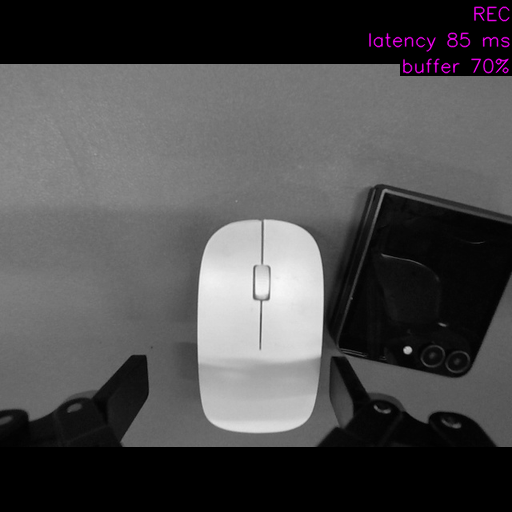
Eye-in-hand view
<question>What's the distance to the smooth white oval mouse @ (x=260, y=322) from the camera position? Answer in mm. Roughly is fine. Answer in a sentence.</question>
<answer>From the viewpoint of this photo, the smooth white oval mouse @ (x=260, y=322) is 135mm away.</answer>
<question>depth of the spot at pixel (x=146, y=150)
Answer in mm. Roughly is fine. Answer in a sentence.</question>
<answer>Along the camera's viewing axis, the spot at pixel (x=146, y=150) is 144mm out.</answer>
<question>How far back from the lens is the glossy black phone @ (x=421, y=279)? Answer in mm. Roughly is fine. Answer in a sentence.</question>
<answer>The glossy black phone @ (x=421, y=279) appears at a camera distance of 144mm.</answer>
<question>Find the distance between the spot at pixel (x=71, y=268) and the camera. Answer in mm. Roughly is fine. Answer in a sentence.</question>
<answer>The estimated depth of the spot at pixel (x=71, y=268) from the camera is 153mm.</answer>
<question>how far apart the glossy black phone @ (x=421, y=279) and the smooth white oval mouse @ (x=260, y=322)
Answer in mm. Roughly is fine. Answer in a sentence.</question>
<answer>The smooth white oval mouse @ (x=260, y=322) lies at a distance from the glossy black phone @ (x=421, y=279) of about 78mm.</answer>
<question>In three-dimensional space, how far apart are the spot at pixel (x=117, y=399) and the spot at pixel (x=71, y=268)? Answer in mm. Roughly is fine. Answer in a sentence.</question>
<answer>The straight-line distance between the spot at pixel (x=117, y=399) and the spot at pixel (x=71, y=268) is 71mm.</answer>
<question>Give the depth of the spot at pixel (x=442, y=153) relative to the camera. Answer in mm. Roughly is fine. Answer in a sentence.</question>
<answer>The spot at pixel (x=442, y=153) lies at roughly 146mm from the camera.</answer>
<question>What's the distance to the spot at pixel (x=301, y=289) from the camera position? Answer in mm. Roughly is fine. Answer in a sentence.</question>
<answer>Measured from the camera, the spot at pixel (x=301, y=289) is 134mm away.</answer>
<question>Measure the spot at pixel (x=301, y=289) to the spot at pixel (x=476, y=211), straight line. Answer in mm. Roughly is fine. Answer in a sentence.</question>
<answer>In the real scene, the spot at pixel (x=301, y=289) and the spot at pixel (x=476, y=211) are separated by 88mm, point to point.</answer>
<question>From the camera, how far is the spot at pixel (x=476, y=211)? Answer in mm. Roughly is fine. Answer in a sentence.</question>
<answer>From the lens, the spot at pixel (x=476, y=211) is about 140mm away.</answer>
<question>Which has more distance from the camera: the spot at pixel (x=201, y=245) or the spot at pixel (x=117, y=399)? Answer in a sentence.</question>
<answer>Of the spot at pixel (x=117, y=399) and the spot at pixel (x=201, y=245), the camera is farther from the spot at pixel (x=201, y=245).</answer>
